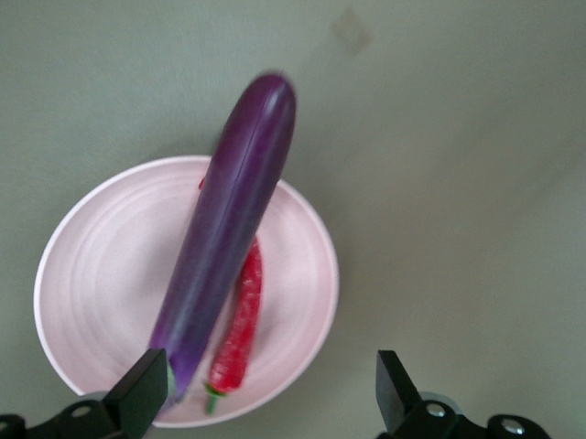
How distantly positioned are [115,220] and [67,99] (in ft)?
0.27

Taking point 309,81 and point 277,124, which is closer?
point 277,124

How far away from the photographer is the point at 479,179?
31.8cm

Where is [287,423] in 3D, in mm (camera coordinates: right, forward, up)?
(-8, 317, -181)

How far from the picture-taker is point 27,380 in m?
0.25

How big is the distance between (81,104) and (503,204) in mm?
353

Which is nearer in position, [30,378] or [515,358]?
[30,378]

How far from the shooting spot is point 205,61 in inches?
9.30

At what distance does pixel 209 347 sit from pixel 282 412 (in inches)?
4.01

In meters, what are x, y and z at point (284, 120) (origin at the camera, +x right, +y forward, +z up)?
(-0.006, 0.188, 0.055)

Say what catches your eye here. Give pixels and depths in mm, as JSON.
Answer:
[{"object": "red chili", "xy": [240, 316], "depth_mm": 259}, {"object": "purple eggplant", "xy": [230, 228], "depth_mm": 201}, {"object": "pink plate", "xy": [91, 275], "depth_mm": 239}]

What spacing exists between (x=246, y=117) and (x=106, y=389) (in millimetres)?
214

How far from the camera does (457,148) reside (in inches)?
11.99

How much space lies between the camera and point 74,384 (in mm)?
236

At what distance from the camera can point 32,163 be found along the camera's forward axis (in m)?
0.22

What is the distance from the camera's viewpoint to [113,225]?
236 millimetres

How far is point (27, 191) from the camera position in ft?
0.73

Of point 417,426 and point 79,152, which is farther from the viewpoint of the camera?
point 79,152
